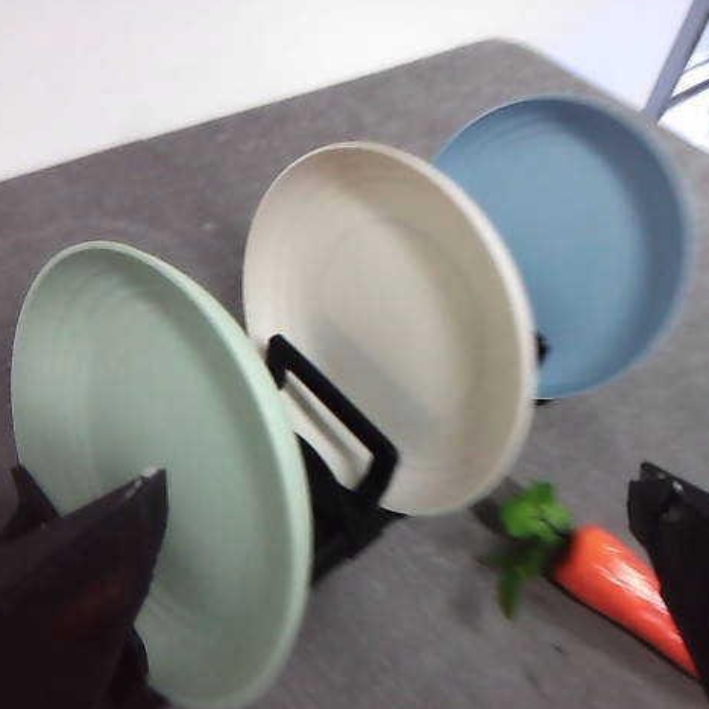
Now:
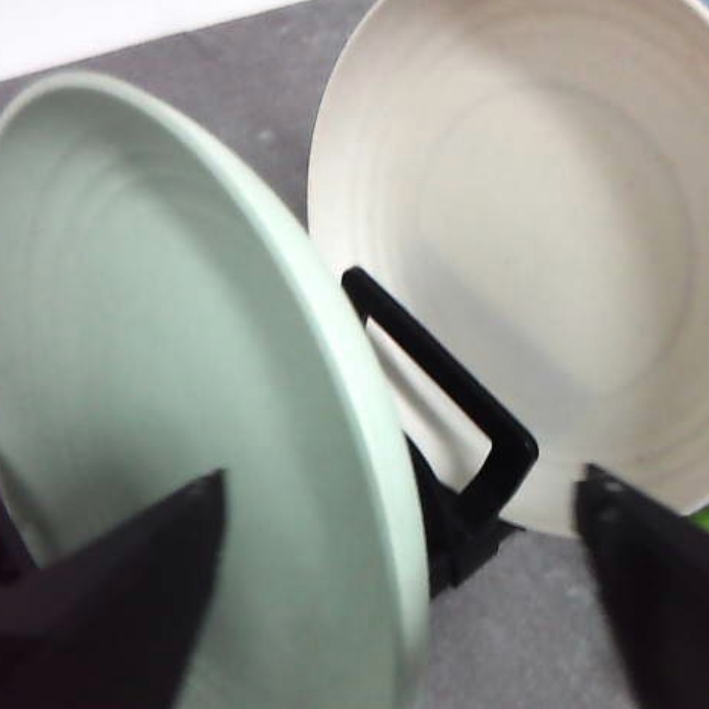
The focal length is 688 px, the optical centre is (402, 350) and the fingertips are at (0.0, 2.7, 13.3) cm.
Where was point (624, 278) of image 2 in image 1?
[448, 343]
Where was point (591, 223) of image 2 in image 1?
[426, 308]
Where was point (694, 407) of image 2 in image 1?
[489, 424]
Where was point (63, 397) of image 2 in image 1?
[80, 429]
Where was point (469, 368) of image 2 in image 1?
[354, 403]
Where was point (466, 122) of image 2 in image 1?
[348, 239]
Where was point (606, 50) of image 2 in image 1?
[422, 206]
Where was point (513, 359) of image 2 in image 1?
[387, 396]
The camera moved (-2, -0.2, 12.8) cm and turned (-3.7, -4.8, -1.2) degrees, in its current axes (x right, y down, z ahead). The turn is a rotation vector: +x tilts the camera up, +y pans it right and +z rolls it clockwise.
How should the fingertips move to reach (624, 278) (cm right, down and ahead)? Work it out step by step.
Match in image 1: (448, 343)
Lens distortion: small
Corrected for the turn = (448, 343) rotated by (3.7, 4.8, 1.2) degrees = (507, 300)
Parallax in x = 507 - 624 = -117 px
Pixels from centre = 507 - 402 = 105 px
Depth = (focal length × move right - pixels from centre × move ahead) / parallax = (688 × (-2) - 105 × 12.8) / (-117) = (-1376 - 1344) / (-117) = -2720 / (-117) = 23.2 cm
Right of the camera = (x - centre x) × depth / focal length = (624 - 402) × 23.2 / 688 = 7.5 cm
Down from the camera = (y - centre y) × depth / focal length = (278 - 350) × 23.2 / 688 = -2.4 cm
Offset = (right, down, depth) - fingertips = (7.5, -2.4, 23.2) - (0.0, 2.7, 13.3) = (7.5, -5.1, 9.9) cm
Is that point where the fingertips would close? no
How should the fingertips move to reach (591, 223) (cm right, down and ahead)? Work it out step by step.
Match in image 1: (426, 308)
Lens distortion: small
Corrected for the turn = (426, 308) rotated by (3.7, 4.8, 1.2) degrees = (486, 264)
Parallax in x = 486 - 591 = -105 px
Pixels from centre = 486 - 402 = 84 px
Depth = (focal length × move right - pixels from centre × move ahead) / parallax = (688 × (-2) - 84 × 12.8) / (-105) = (-1376 - 1075.2) / (-105) = -2451.2 / (-105) = 23.3 cm
Right of the camera = (x - centre x) × depth / focal length = (591 - 402) × 23.3 / 688 = 6.4 cm
Down from the camera = (y - centre y) × depth / focal length = (223 - 350) × 23.3 / 688 = -4.3 cm
Offset = (right, down, depth) - fingertips = (6.4, -4.3, 23.3) - (0.0, 2.7, 13.3) = (6.4, -7.0, 10.0) cm
Is that point where the fingertips would close? no
